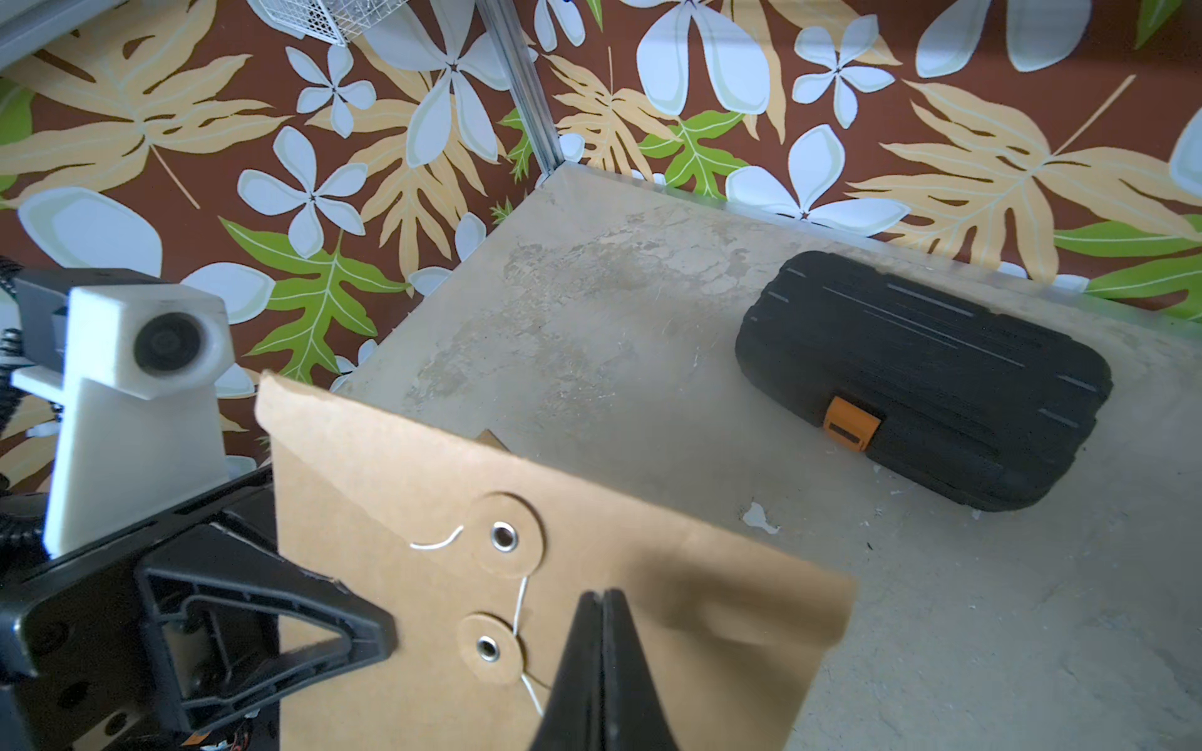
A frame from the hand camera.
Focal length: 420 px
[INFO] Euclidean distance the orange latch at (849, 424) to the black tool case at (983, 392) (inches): 3.7
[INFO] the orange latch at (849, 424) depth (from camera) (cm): 35.8
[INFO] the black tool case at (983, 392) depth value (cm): 32.3
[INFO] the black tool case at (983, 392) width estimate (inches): 5.9
